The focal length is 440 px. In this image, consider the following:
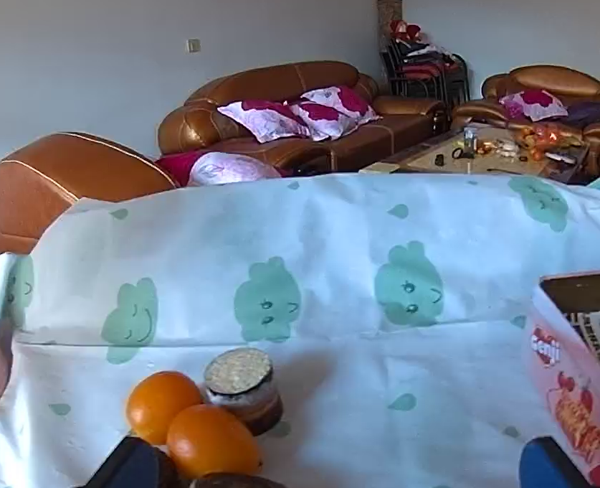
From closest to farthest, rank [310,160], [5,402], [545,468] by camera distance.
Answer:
1. [545,468]
2. [5,402]
3. [310,160]

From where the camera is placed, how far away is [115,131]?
7.605ft

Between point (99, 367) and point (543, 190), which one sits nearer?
point (99, 367)

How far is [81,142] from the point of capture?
1.169 m

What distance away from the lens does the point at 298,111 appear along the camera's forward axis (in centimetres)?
260.5

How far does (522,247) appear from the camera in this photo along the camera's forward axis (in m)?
0.276

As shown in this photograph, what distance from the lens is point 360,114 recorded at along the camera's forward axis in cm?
298.9

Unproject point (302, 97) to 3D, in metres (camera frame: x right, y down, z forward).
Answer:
(0.001, -1.024, 2.953)

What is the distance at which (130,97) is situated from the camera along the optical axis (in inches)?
92.10

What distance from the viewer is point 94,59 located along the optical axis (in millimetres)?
2105

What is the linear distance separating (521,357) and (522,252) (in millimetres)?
87

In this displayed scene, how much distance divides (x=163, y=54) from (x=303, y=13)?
1439 mm

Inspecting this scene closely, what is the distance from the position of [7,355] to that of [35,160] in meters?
1.038

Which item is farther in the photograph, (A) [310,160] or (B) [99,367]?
(A) [310,160]

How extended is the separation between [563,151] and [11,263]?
2211 mm

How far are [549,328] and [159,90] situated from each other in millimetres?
2693

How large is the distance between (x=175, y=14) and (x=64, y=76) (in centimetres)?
84.8

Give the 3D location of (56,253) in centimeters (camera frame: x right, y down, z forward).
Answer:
(-18.9, 0.1, 30.5)

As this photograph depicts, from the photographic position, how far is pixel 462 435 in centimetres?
17.6

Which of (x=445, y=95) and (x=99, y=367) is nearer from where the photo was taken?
(x=99, y=367)

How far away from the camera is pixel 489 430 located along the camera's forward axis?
0.576 feet

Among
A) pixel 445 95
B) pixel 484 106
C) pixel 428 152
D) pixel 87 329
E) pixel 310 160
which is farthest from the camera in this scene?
pixel 445 95

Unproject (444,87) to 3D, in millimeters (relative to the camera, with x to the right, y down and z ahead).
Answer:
(1274, -1471, 3683)
